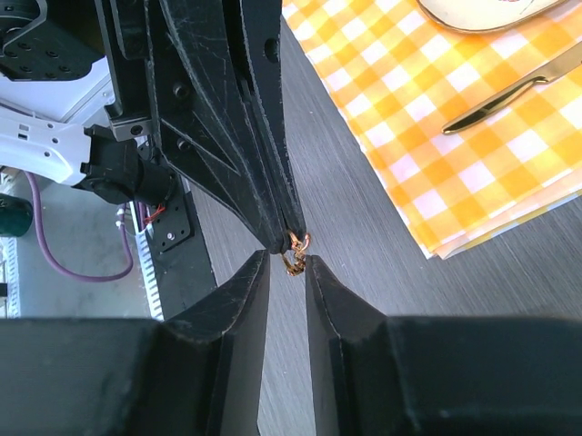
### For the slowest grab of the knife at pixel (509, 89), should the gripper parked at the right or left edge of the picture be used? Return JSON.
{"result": "left"}

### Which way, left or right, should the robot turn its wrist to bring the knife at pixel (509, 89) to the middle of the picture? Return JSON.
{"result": "right"}

